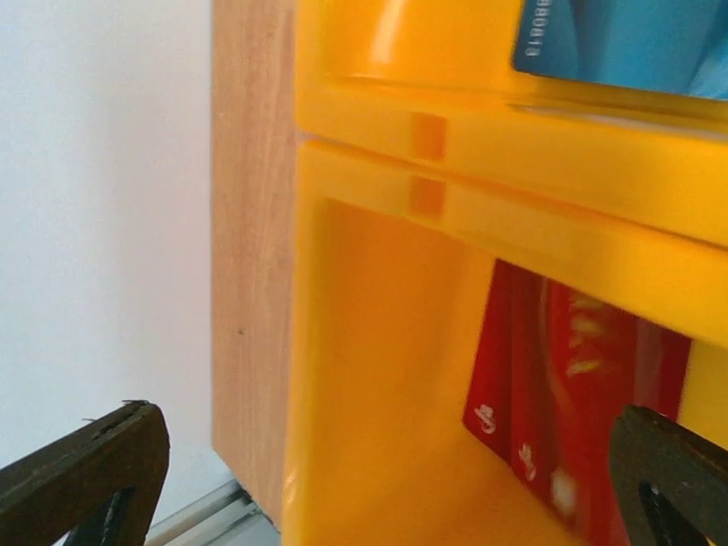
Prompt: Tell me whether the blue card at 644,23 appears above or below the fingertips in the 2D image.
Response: Above

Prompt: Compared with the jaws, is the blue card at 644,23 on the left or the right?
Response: Right

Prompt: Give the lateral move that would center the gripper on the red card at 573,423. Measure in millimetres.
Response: 54 millimetres to the right

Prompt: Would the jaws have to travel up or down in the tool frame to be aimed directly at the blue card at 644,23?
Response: Up

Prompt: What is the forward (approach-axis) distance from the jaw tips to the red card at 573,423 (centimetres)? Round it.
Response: 3 centimetres

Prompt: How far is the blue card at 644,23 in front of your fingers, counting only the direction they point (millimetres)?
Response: 43 millimetres

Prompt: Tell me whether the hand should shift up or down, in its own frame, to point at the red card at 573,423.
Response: Down

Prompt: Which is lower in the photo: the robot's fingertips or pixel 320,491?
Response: Pixel 320,491

